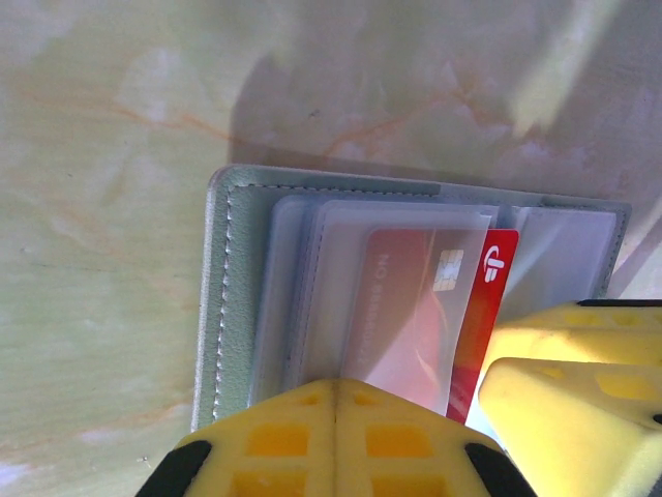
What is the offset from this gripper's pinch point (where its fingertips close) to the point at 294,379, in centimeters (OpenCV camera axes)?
(-0.9, -0.1, -0.7)

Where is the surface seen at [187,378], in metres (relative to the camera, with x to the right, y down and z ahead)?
(-0.030, 0.028, 0.086)

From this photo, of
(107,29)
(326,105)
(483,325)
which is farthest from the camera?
(483,325)

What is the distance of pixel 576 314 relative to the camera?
12.7 centimetres

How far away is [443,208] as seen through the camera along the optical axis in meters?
0.096

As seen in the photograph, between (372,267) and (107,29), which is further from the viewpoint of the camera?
(372,267)

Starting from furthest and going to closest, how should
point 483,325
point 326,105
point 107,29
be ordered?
point 483,325 > point 326,105 > point 107,29

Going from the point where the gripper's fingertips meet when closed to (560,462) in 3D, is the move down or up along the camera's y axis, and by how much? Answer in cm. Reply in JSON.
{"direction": "down", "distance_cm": 1.7}

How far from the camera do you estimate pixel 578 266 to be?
0.480ft

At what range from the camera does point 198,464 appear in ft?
0.192

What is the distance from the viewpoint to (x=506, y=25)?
3.97 inches

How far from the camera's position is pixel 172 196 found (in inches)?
2.87

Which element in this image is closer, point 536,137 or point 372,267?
point 372,267

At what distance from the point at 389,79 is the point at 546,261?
0.278 feet

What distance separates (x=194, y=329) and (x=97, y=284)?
0.068 feet

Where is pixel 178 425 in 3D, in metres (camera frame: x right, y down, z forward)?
(-0.033, 0.039, 0.088)

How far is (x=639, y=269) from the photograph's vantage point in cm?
18.8

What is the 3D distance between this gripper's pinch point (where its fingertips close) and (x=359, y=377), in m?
0.007

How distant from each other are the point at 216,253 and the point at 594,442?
85mm

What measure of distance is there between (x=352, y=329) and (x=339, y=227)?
0.99 inches

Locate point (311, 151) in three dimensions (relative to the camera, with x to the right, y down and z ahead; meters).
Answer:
(-0.004, -0.020, 0.084)

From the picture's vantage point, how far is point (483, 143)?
109mm

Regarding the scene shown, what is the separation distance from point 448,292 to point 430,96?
0.160 ft

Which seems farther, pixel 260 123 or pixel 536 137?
pixel 536 137

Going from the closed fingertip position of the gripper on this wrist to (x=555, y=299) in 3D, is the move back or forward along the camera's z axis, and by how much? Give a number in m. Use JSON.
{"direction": "forward", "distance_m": 0.050}

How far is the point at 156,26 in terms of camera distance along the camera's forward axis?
64mm

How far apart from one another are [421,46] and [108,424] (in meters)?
0.103
